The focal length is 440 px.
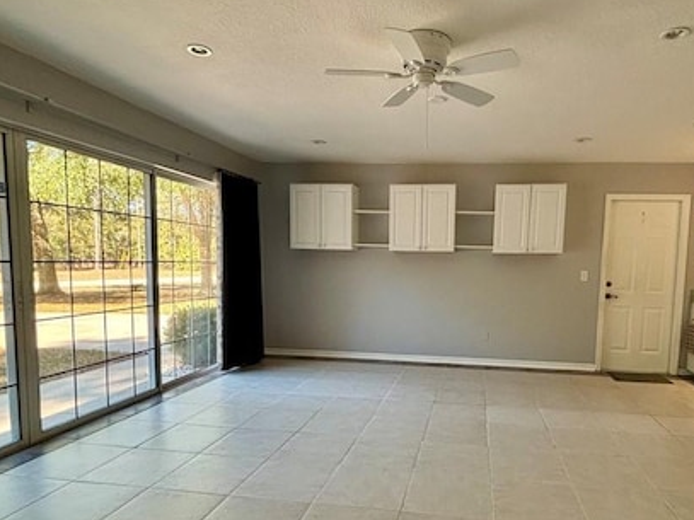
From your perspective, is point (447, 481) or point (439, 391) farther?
point (439, 391)

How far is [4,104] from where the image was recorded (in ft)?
10.2

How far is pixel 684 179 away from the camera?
4.64 meters

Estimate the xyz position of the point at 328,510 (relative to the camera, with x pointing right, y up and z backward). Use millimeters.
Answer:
(-86, -1303, -2199)

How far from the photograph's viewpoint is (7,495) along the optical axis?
2.57m

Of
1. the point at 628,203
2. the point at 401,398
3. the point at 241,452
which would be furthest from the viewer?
the point at 628,203

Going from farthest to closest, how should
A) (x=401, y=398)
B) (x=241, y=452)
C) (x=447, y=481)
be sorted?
(x=401, y=398), (x=241, y=452), (x=447, y=481)

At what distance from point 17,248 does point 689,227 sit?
20.3ft

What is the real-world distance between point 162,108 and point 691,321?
19.2ft

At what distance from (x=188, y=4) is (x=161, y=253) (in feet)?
8.50

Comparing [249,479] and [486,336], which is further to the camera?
[486,336]

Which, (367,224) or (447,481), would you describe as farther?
(367,224)

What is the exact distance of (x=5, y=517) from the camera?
2.34 metres

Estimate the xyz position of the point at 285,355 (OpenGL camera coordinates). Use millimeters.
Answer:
(-771, -1321, -6057)

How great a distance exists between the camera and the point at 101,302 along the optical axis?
3926 millimetres

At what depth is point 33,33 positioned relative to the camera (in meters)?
2.89

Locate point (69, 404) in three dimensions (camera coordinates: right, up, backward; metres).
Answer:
(-2.04, -1.12, -3.62)

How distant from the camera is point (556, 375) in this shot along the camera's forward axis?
470 centimetres

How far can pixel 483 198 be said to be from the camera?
17.6ft

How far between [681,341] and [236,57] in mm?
5370

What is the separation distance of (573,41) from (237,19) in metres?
1.78

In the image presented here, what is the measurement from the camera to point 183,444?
3175mm

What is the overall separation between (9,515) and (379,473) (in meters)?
1.85
